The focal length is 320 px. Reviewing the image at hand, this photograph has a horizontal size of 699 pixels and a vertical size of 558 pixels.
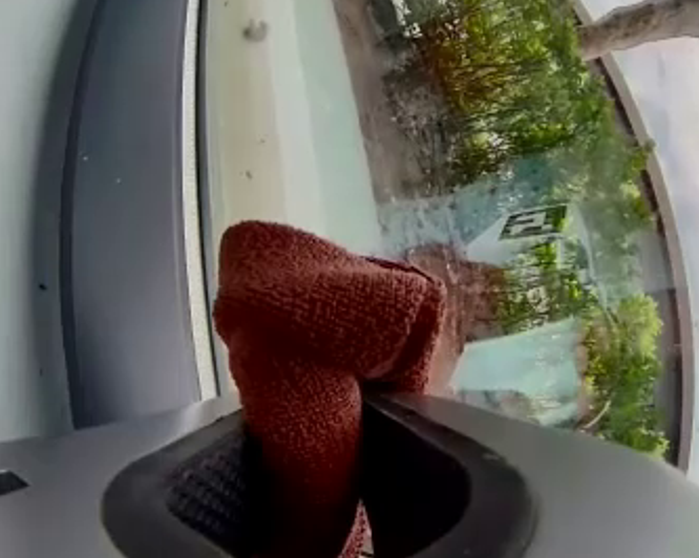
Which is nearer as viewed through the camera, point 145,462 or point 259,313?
point 145,462

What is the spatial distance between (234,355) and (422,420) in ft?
0.175

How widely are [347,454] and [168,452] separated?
47mm

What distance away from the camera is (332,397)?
85 mm

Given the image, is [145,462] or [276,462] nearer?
[145,462]

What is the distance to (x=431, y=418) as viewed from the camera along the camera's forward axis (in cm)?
8.2

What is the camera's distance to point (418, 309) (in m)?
0.089

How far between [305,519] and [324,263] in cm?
7.6

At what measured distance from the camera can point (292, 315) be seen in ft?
0.266

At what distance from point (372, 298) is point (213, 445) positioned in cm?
5.4

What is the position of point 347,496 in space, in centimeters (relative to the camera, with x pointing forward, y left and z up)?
(8.6, 0.0, -6.4)

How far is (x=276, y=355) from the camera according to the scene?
83mm

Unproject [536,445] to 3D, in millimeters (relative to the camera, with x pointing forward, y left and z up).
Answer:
(63, -41, -38)

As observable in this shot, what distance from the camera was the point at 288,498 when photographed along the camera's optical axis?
3.27 inches

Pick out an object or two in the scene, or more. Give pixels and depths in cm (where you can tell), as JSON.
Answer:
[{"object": "glass", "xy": [542, 53]}, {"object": "cloth", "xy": [322, 322], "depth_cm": 8.2}]

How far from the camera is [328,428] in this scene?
0.085 metres

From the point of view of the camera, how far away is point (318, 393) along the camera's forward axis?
0.084m
